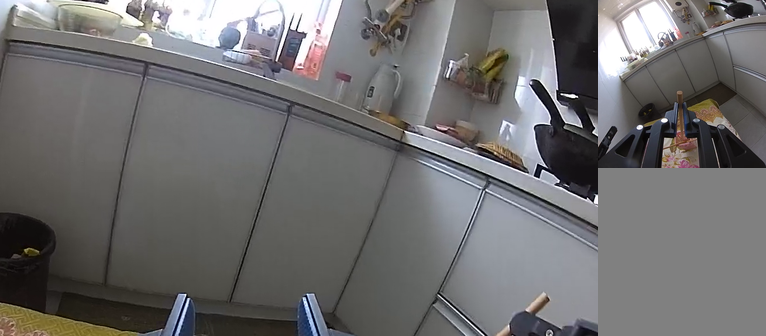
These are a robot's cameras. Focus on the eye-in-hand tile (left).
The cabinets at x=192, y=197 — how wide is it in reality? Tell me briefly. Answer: The cabinets at x=192, y=197 measure 15.7 inches across.
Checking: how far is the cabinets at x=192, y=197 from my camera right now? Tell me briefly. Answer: The depth at the cabinets at x=192, y=197 is 39.4 inches.
